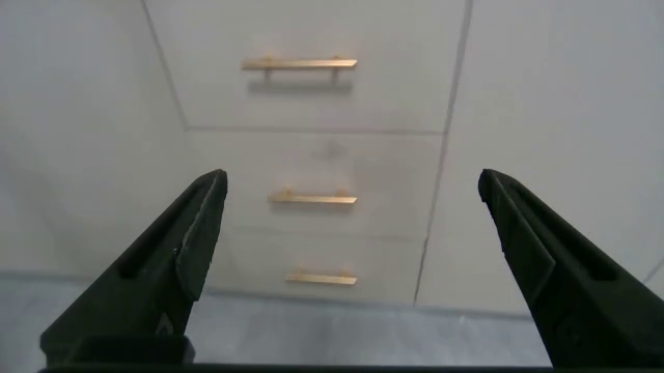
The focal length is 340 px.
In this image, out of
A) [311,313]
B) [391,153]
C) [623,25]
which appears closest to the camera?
[623,25]

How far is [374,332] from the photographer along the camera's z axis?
0.764 metres

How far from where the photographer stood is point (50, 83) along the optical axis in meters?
0.501

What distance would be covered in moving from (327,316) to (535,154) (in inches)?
22.07

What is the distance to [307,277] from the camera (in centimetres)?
73.7

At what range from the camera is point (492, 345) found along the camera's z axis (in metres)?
0.727

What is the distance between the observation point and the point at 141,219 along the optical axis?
683 mm

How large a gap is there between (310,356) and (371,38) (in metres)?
0.649

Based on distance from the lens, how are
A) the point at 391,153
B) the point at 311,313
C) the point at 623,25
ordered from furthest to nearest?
the point at 311,313, the point at 391,153, the point at 623,25

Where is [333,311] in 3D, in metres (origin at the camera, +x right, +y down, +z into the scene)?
(0.006, 0.299, 0.803)

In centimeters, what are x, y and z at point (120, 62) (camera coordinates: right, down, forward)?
(-29.0, -16.9, 46.4)

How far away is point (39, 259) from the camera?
84.2 centimetres

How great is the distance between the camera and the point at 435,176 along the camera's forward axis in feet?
1.721

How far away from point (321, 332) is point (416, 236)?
13.26 inches

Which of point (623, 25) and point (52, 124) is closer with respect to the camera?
point (623, 25)

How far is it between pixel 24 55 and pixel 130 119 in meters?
0.153

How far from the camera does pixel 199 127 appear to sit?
1.706 ft

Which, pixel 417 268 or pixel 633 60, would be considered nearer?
pixel 633 60

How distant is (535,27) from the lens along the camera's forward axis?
37.5 centimetres

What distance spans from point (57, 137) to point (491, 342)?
0.929 m

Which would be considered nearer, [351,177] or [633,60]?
[633,60]

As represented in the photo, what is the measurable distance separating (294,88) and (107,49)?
25.7 centimetres

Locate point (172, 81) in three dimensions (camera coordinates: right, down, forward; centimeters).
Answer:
(-22.2, -14.6, 47.4)
